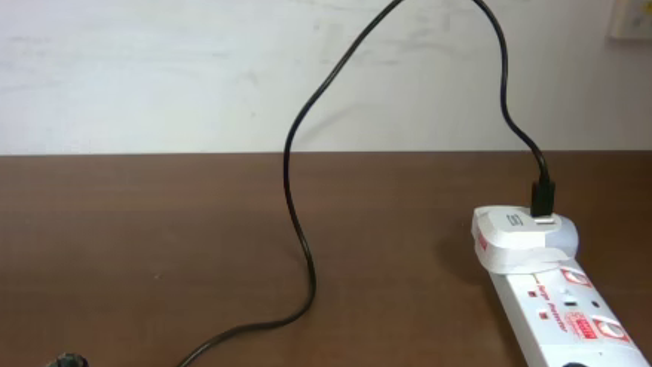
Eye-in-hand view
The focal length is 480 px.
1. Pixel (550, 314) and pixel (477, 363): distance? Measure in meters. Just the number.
0.058
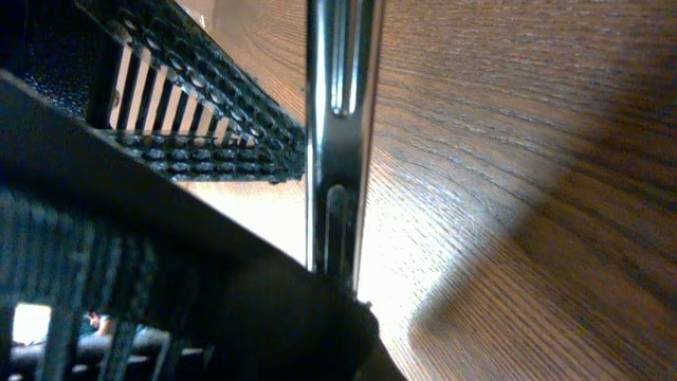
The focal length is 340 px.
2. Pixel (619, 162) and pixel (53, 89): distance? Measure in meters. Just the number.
0.146
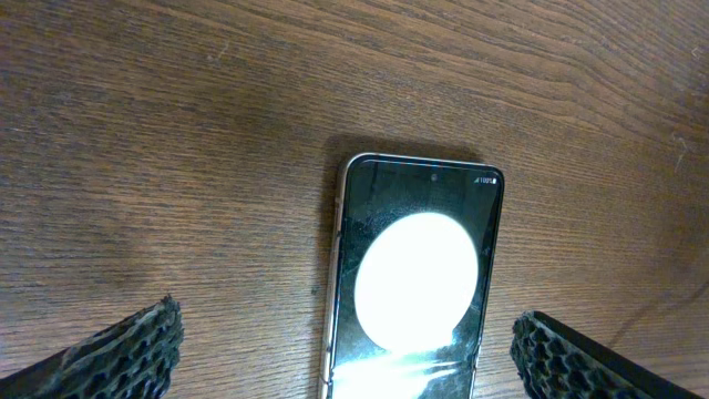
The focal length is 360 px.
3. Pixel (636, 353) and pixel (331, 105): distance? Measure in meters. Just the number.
0.247
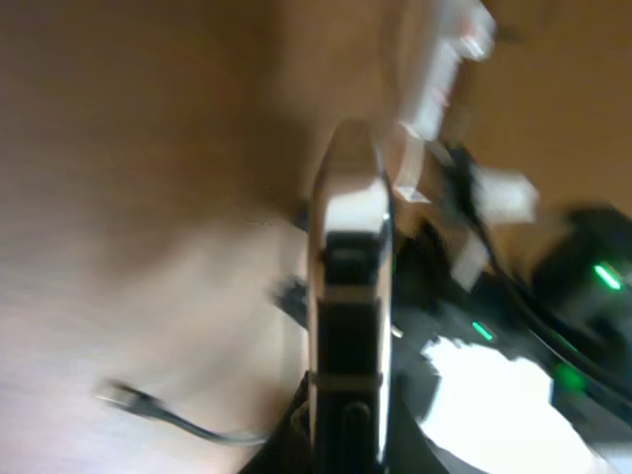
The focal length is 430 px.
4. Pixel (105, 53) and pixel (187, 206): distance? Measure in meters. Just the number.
0.087
